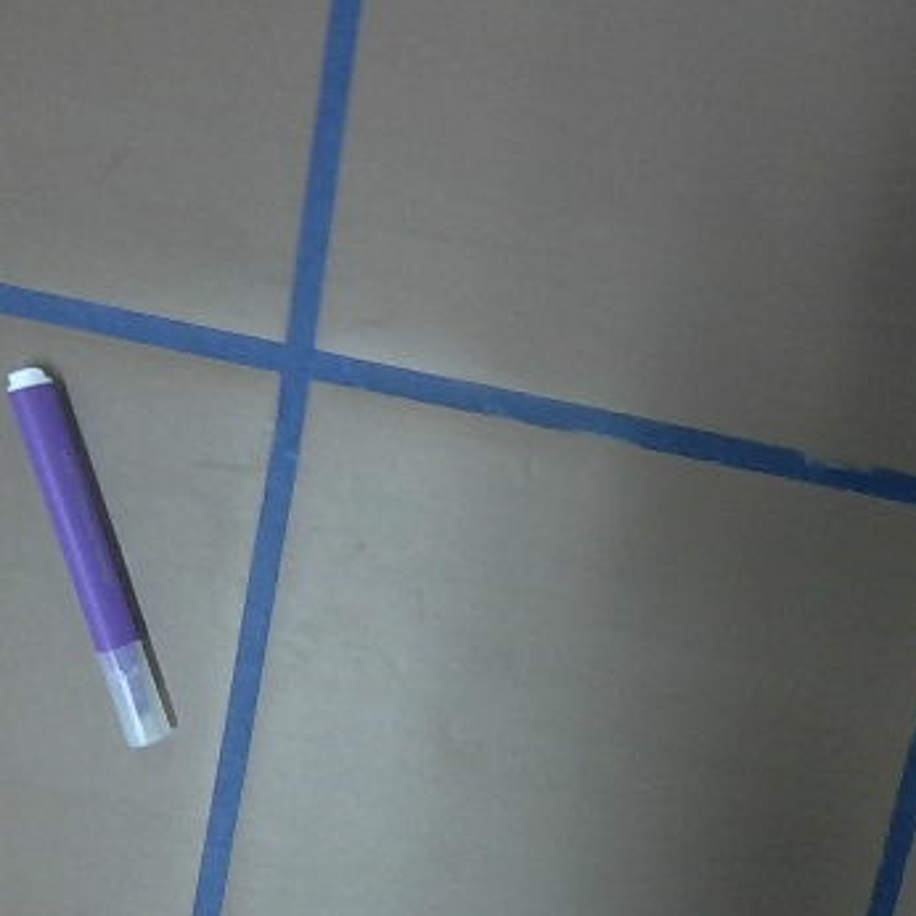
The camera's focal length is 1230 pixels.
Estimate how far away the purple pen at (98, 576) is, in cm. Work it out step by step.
True size ≈ 13.6 cm
Edge pixels: (28, 365), (154, 742)
Size in pixels = √((154 − 28)² + (742 − 365)²) = 397 px
Distance = focal length × true size ÷ size in pixels = 1230 × 13.6 ÷ 397 = 42.1 cm
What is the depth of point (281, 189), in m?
0.412
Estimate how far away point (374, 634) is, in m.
0.437
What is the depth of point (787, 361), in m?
0.420
